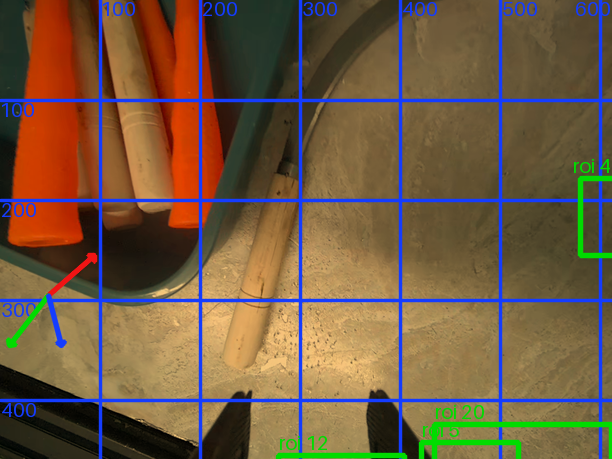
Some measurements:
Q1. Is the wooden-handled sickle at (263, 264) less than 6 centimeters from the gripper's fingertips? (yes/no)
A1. No

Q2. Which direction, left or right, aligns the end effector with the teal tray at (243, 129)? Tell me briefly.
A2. The teal tray at (243, 129)? left.

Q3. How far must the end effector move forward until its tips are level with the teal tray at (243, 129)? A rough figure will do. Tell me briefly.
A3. Looks like 8 centimeters.

